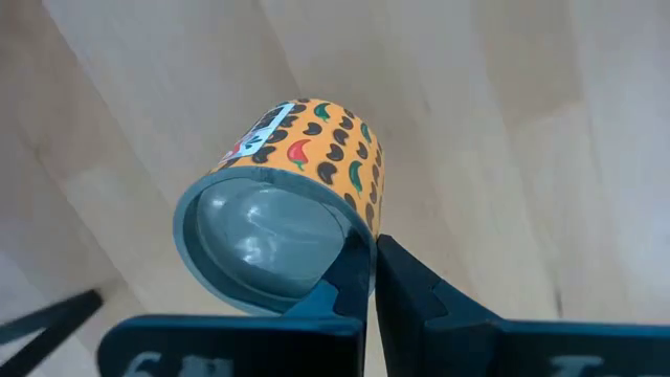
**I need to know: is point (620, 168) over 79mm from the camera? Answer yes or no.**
yes

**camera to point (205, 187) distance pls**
~97mm

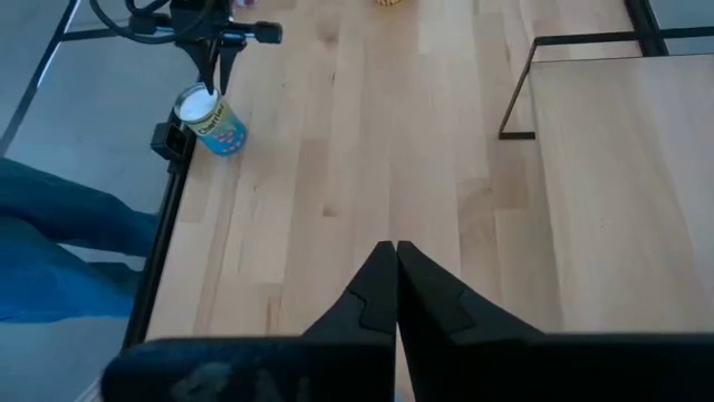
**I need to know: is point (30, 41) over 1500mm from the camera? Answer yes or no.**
yes

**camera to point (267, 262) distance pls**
~502mm

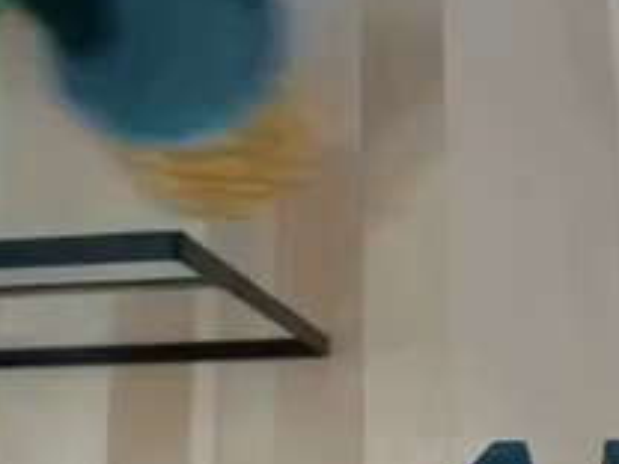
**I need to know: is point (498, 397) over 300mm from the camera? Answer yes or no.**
yes

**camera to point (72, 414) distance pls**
~546mm

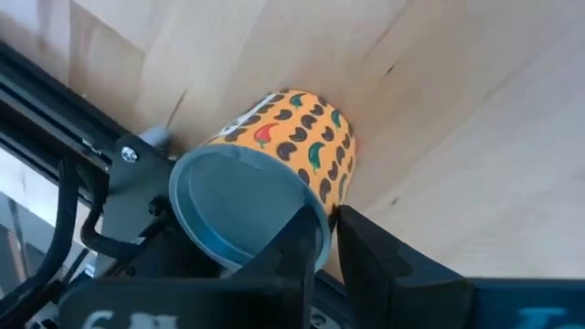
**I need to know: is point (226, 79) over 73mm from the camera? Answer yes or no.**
yes

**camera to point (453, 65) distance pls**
~112mm

